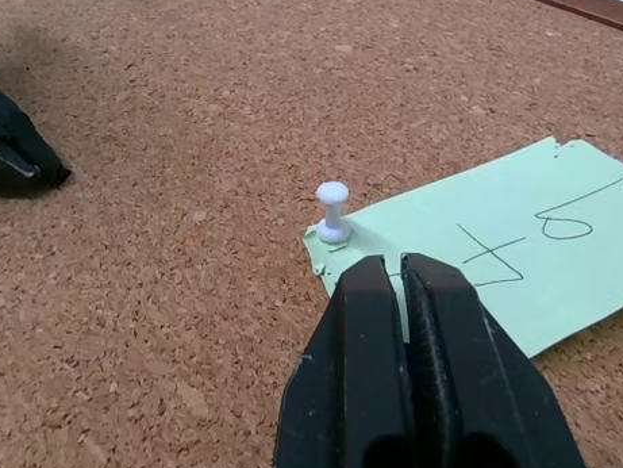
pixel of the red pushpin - Not found
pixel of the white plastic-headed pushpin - (333, 210)
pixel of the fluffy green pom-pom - Not visible
